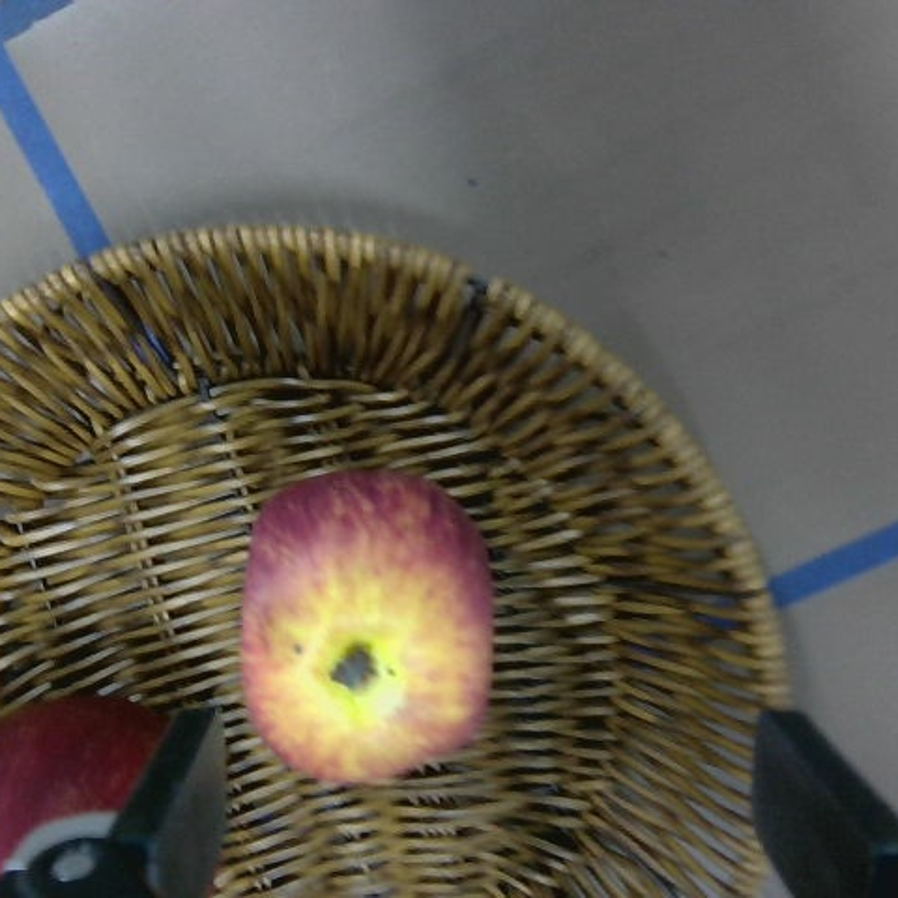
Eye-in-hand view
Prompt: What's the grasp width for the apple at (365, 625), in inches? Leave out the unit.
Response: 2.1

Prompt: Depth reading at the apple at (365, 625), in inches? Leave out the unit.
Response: 7.0

